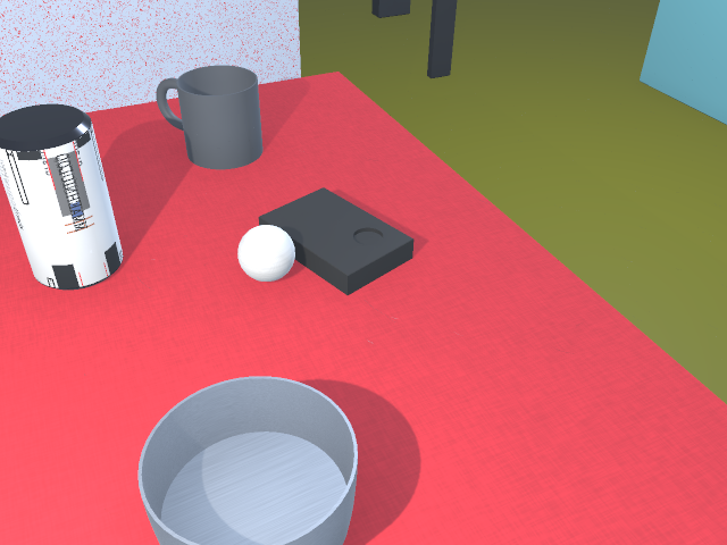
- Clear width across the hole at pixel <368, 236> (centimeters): 2.4
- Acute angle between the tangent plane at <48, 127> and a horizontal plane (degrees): 0
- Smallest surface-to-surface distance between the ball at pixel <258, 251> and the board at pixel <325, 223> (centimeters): 0.7
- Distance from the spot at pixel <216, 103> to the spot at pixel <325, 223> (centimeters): 16.5
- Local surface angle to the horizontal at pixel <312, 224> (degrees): 0
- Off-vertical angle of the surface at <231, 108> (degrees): 0
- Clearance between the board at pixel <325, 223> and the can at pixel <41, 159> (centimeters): 10.9
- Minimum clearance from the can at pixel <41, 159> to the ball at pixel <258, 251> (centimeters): 9.3
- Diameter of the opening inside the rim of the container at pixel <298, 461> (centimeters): 10.3
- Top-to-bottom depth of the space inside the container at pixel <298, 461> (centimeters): 4.2
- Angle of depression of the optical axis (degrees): 37
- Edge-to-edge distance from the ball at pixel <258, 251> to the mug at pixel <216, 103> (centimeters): 15.5
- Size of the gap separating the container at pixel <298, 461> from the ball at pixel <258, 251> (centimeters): 13.4
